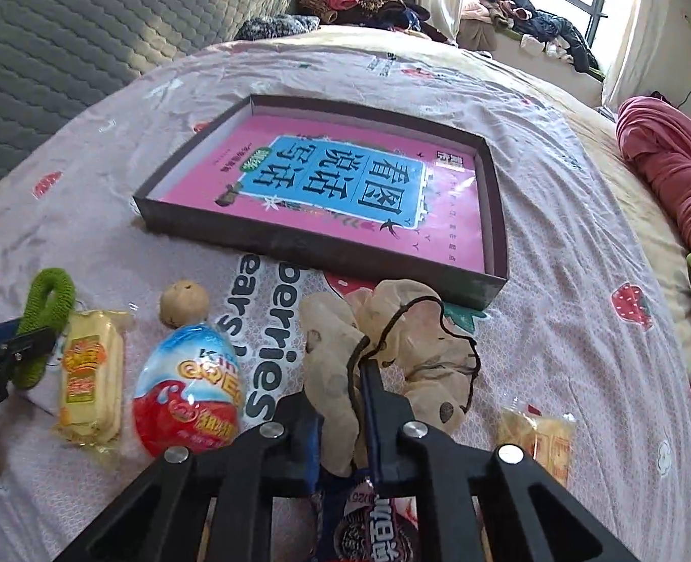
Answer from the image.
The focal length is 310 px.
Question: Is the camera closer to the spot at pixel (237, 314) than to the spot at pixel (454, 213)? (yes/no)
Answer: yes

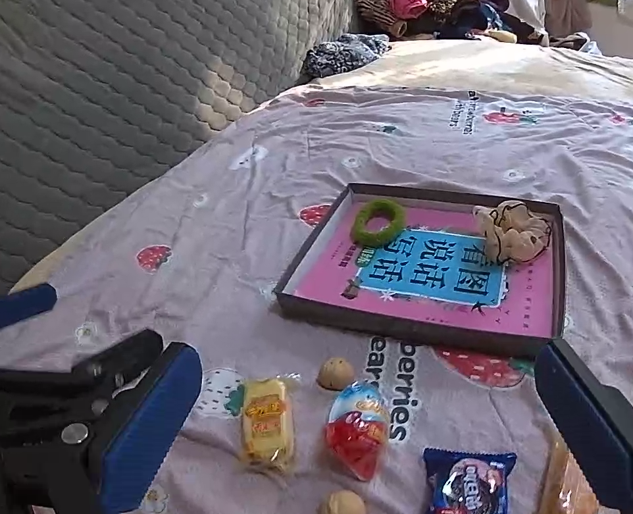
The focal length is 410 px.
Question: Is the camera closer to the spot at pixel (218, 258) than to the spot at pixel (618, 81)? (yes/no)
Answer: yes

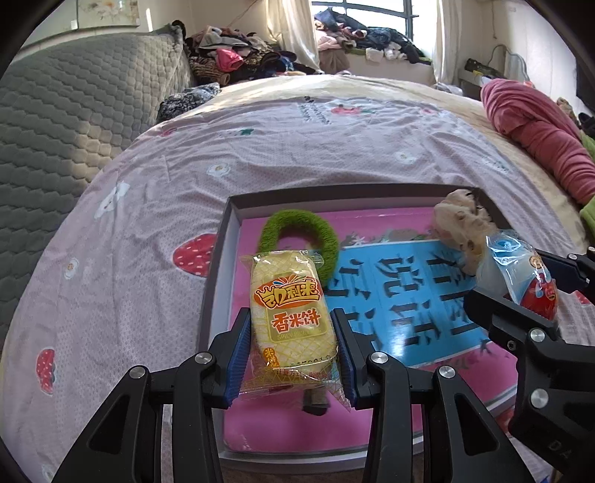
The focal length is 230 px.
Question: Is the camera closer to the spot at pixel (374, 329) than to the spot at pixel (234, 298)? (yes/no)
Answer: yes

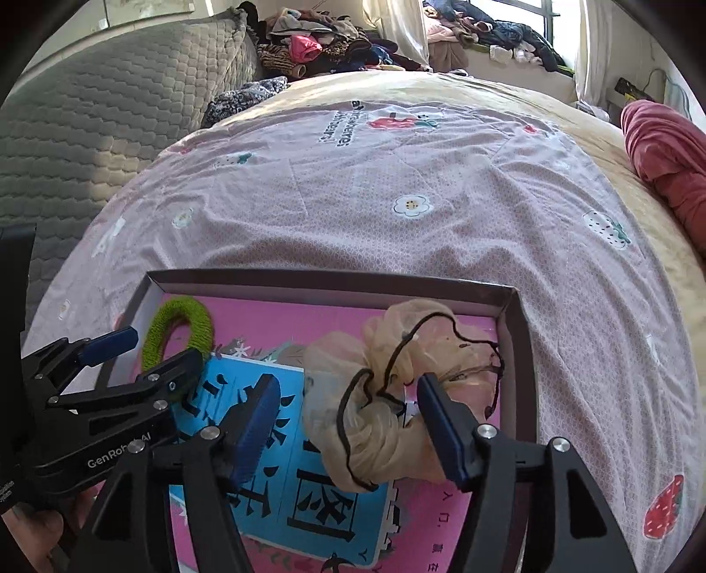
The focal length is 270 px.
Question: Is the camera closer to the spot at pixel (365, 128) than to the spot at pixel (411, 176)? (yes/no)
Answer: no

